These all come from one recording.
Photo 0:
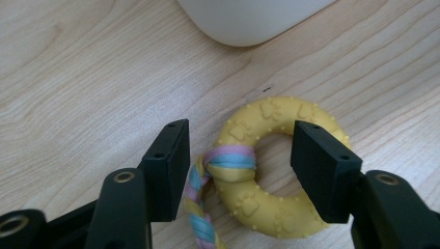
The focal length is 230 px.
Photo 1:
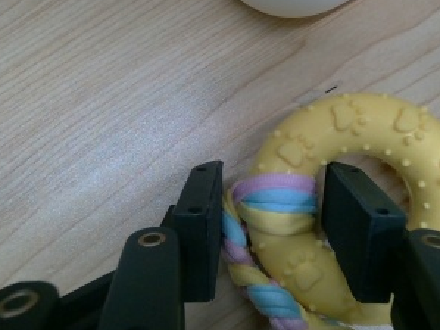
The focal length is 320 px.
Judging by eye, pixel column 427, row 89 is 12 centimetres from the camera.
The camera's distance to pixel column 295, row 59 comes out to 13 centimetres.
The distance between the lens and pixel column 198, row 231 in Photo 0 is 10 centimetres.
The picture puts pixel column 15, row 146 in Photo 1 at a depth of 13 centimetres.
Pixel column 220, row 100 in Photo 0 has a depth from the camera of 14 centimetres.
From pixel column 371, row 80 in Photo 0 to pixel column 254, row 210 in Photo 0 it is 11 centimetres.
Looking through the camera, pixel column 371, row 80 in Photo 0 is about 14 centimetres away.
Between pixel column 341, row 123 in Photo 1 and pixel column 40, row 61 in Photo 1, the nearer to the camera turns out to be pixel column 341, row 123 in Photo 1.
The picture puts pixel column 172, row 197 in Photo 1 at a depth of 12 centimetres.
